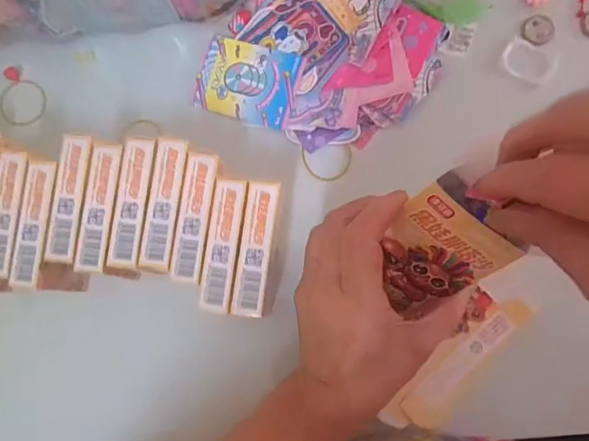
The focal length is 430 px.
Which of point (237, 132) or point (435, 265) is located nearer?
point (435, 265)

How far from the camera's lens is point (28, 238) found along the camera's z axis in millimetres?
293

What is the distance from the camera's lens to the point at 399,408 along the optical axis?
299mm

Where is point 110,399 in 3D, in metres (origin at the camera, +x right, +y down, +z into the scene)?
(-0.184, 0.180, 0.412)

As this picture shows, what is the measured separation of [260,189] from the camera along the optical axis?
0.947 ft

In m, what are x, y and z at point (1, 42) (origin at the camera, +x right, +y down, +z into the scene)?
(-0.255, -0.153, 0.389)

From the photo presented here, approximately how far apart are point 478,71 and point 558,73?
60 mm

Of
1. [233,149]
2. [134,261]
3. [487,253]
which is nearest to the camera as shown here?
[487,253]

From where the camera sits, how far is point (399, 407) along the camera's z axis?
0.981 ft

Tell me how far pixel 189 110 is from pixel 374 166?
16.2cm

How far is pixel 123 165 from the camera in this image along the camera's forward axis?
0.30 meters

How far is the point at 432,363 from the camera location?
0.31 m

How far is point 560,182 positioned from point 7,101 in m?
0.43

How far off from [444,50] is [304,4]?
119 millimetres

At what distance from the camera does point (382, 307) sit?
0.23 m

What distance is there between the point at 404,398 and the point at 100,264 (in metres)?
0.23

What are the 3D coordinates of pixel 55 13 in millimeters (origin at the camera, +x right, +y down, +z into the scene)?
(-190, -162, 358)

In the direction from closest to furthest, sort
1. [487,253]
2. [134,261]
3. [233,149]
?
[487,253] < [134,261] < [233,149]

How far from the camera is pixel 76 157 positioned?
11.90 inches

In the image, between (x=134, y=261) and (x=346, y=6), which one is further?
(x=346, y=6)

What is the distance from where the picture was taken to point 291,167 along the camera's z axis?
0.36 m

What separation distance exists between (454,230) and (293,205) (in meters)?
0.15

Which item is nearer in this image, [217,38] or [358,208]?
[358,208]
